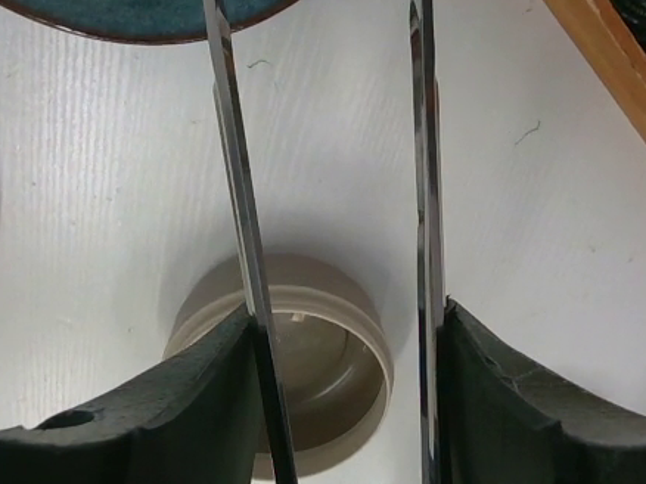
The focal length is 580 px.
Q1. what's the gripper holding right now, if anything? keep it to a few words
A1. nothing

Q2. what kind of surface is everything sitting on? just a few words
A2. a white wood-grain tabletop

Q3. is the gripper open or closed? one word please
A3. open

Q4. Depth of the spot at (x=602, y=95) from the viewer in cm? Leave out the unit.
A4. 27.6

